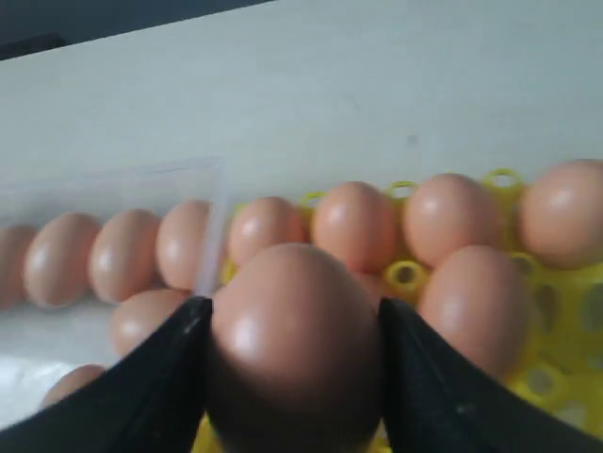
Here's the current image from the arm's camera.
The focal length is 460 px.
Could you tell me how far apart the spot at pixel (187, 305) and the spot at pixel (58, 365) really are?
[A] 5 in
[B] 9 in
[B] 9 in
Estimate the distance that separates the spot at pixel (206, 239) and the spot at pixel (15, 227). Report lengths in inches. Roughly is fine.
5 in
Of the spot at pixel (187, 305) and the spot at pixel (58, 365), which sits deeper in the scene?
[A] the spot at pixel (187, 305)
[B] the spot at pixel (58, 365)
[B] the spot at pixel (58, 365)
